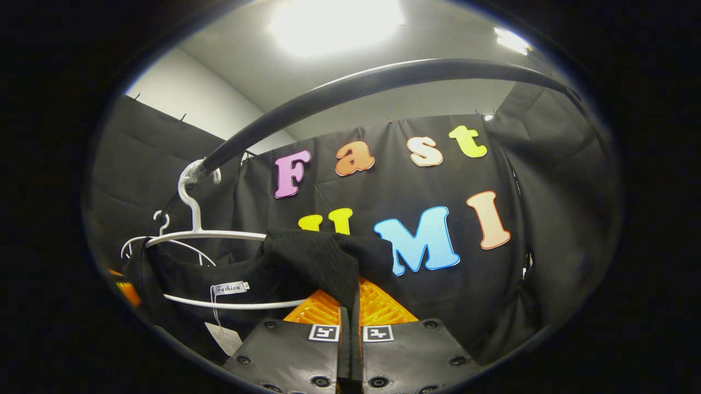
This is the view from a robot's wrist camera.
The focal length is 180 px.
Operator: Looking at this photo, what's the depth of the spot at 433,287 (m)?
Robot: In camera coordinates, the spot at 433,287 has a depth of 0.596 meters.
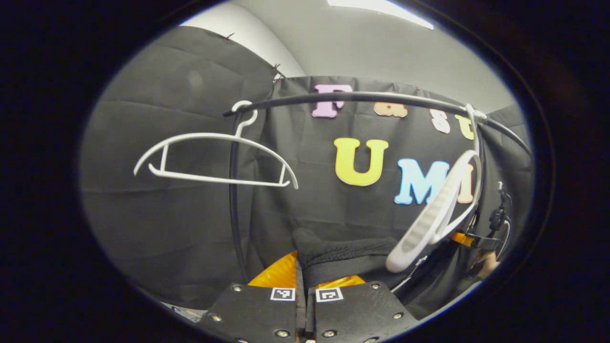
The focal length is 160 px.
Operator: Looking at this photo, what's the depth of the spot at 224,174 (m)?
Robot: In camera coordinates, the spot at 224,174 has a depth of 0.774 meters.
